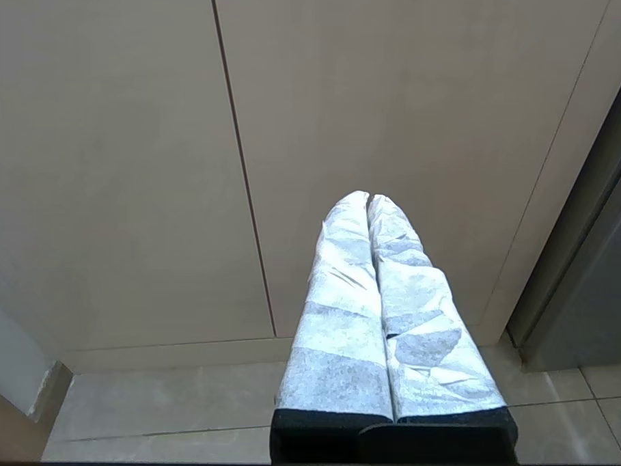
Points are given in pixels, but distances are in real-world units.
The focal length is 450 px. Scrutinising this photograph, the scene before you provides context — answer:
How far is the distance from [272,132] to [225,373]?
0.690 meters

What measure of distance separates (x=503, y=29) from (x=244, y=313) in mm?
702

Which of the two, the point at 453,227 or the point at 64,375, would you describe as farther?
the point at 64,375

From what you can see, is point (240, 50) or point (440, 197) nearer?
point (240, 50)

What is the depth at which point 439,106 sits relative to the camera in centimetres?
60.7

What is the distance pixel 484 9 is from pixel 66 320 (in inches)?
36.47

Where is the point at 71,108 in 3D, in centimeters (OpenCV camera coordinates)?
(-30.6, -15.9, 58.4)

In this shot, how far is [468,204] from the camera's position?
0.752 meters

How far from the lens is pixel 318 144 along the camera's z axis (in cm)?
64.5

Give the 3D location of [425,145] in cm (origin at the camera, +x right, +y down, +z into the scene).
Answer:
(16.9, -12.9, 65.6)

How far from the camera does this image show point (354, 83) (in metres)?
0.577

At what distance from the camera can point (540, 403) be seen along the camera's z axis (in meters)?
1.021

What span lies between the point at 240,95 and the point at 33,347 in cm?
77.5

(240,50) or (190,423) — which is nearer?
(240,50)

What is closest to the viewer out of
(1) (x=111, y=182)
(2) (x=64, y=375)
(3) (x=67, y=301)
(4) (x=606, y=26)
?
(4) (x=606, y=26)

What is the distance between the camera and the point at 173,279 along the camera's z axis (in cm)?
85.7

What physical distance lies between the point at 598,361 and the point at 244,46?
106.0 centimetres

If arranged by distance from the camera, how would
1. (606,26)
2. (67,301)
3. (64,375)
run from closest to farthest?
(606,26) < (67,301) < (64,375)

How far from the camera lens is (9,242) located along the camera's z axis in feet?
2.474

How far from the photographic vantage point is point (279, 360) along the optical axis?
3.613 feet

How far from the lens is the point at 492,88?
591 mm

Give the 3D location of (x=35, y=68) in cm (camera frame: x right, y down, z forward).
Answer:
(-32.7, -19.6, 54.4)

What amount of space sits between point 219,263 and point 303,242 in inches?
6.36
